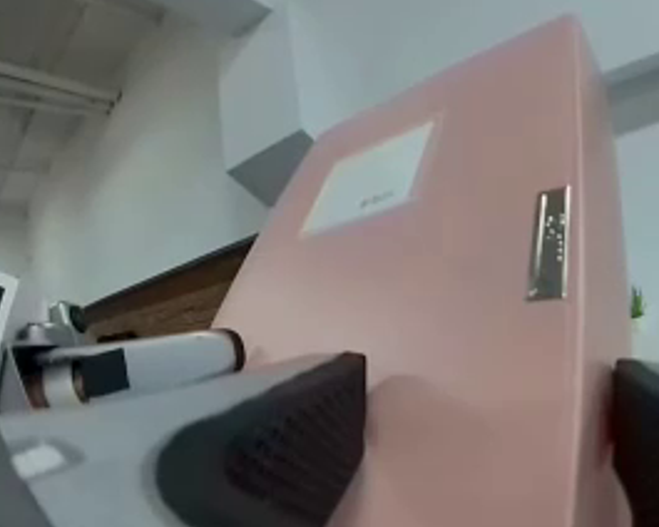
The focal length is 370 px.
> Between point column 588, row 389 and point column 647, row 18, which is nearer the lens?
point column 588, row 389
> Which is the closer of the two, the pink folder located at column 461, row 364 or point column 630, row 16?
the pink folder located at column 461, row 364
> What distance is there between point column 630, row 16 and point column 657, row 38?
approximately 10.5 cm
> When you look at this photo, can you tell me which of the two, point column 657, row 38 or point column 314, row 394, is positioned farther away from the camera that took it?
point column 657, row 38
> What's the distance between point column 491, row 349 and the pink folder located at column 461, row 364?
approximately 0.9 cm
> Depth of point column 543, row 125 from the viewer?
approximately 10.2 cm
